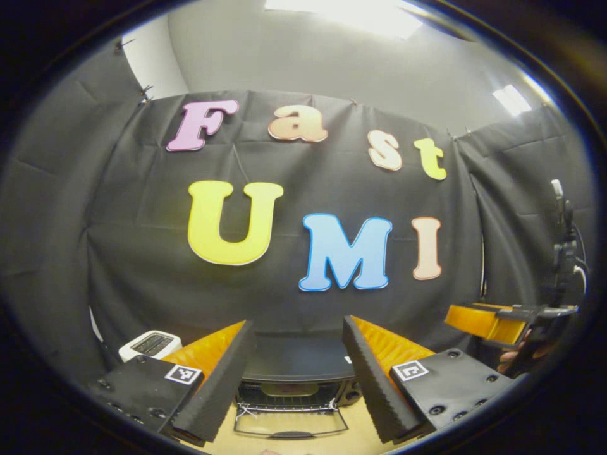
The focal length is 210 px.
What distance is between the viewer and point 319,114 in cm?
82.6

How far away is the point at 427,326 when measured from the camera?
0.711 metres

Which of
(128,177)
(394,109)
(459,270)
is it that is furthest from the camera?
(394,109)

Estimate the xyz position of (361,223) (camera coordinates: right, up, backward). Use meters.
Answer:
(0.231, 0.019, -0.774)

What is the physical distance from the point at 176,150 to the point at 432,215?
1.231 metres

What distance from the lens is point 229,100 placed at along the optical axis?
777 mm

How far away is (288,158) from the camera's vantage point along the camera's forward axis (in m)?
0.771

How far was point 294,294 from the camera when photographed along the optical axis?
686 millimetres

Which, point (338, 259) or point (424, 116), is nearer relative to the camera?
point (338, 259)

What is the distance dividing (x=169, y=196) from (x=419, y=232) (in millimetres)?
1059

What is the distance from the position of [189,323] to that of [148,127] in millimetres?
1038

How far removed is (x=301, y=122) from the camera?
31.77 inches

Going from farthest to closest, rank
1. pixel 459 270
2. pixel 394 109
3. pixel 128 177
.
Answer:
pixel 394 109 → pixel 459 270 → pixel 128 177

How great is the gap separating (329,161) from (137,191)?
0.822 metres

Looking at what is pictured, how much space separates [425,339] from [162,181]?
1429mm

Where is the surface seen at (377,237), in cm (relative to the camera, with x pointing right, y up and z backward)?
(29.6, -4.6, -76.7)

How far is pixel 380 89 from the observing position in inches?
56.97

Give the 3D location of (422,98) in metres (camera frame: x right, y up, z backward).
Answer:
(1.304, 1.571, -1.458)

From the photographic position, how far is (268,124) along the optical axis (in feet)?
2.574

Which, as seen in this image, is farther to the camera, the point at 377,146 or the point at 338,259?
the point at 377,146

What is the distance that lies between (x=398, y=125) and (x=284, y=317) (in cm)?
119.9

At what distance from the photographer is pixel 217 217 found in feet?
2.240

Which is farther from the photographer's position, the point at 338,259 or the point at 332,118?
the point at 332,118
